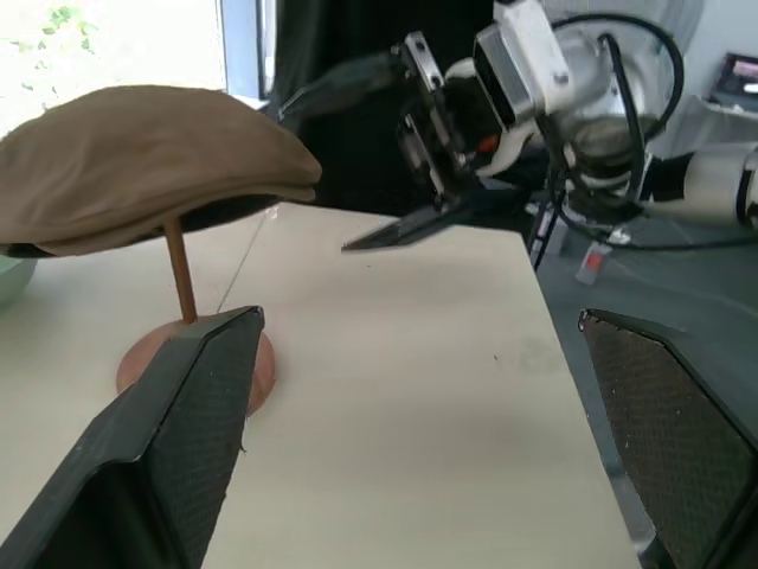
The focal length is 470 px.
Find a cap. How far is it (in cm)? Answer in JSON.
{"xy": [142, 165], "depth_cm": 26.2}
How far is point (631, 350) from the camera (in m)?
0.084
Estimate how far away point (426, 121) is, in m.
0.292
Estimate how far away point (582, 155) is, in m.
0.322
